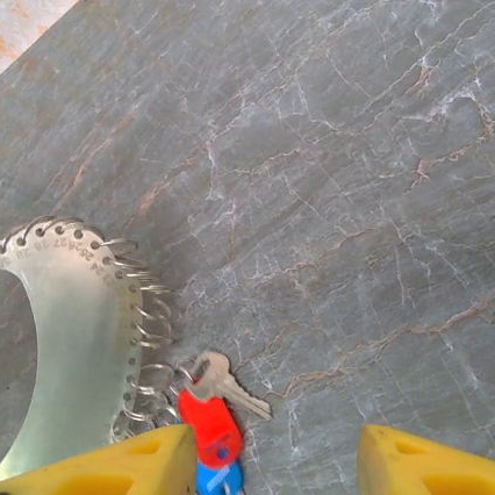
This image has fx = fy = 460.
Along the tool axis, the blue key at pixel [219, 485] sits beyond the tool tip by 7.3 cm.
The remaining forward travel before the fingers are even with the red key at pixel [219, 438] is 8.5 cm.
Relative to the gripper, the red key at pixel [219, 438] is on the left.
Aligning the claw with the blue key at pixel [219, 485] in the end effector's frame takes 2.6 cm left and 10.1 cm down.
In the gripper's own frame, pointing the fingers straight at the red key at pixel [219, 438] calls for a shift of 2.7 cm left and 8.5 cm down.
